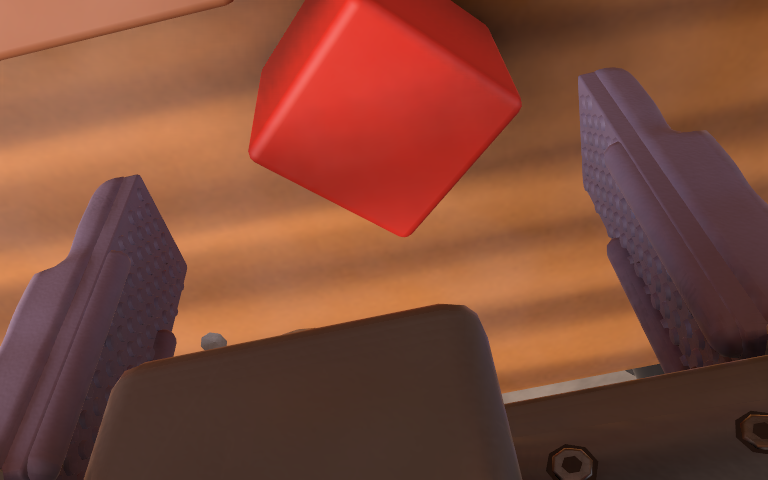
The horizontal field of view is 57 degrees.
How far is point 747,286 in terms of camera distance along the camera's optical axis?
0.091 meters

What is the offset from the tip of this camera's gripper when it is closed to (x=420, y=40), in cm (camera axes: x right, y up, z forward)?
(1.2, 3.0, -0.1)

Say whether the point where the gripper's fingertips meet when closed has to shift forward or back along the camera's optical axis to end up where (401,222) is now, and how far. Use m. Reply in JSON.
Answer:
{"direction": "forward", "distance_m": 0.029}

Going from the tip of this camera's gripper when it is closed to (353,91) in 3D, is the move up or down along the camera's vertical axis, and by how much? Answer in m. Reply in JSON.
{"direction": "up", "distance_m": 0.020}

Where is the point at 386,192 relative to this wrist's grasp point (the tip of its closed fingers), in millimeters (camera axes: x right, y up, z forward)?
(4, -2, 23)

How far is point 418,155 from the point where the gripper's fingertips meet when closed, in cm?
2.2

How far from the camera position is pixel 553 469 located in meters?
0.067

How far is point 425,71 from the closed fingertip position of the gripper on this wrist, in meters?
0.028

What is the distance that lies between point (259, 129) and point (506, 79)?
0.062 m

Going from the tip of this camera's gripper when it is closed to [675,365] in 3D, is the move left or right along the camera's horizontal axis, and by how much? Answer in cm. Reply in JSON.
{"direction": "right", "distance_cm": 5.0}

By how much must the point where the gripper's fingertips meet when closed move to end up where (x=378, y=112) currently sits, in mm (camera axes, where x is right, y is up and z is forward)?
(2, 16, 9)

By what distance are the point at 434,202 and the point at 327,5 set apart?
0.183ft

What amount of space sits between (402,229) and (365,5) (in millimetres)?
61

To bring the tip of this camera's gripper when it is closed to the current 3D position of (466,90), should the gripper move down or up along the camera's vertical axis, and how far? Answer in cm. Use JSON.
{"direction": "up", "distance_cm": 2.1}

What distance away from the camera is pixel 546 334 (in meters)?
0.291

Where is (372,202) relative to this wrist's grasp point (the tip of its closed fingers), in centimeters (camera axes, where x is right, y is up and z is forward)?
(0.1, -0.4, 2.5)

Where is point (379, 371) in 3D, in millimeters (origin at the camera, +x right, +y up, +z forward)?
(0, -10, 52)

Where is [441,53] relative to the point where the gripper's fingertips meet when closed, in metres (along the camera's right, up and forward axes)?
(0.017, 0.028, 0.001)

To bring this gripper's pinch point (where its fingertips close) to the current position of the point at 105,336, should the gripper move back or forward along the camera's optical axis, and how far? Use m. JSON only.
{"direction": "back", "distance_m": 0.039}

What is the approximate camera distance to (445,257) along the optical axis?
0.261m
